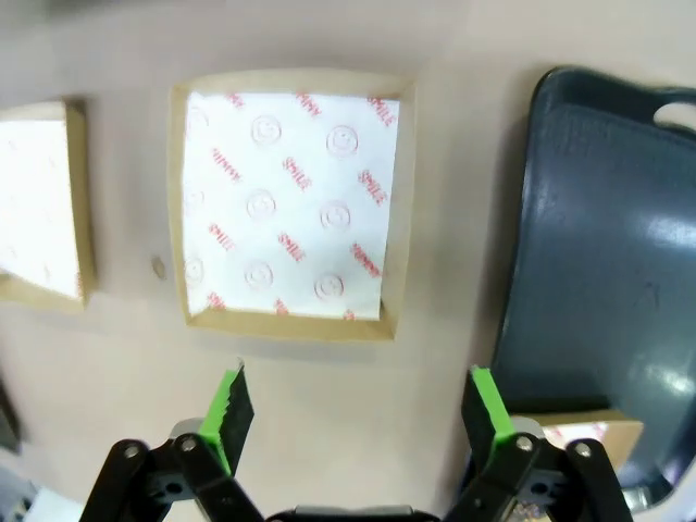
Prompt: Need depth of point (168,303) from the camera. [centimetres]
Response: 26.0cm

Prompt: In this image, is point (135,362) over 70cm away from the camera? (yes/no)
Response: no

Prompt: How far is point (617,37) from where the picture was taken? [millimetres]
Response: 181mm

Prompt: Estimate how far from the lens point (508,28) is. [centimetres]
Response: 18.8cm

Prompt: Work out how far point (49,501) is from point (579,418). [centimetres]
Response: 82.2cm

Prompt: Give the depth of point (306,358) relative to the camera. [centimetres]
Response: 26.7cm

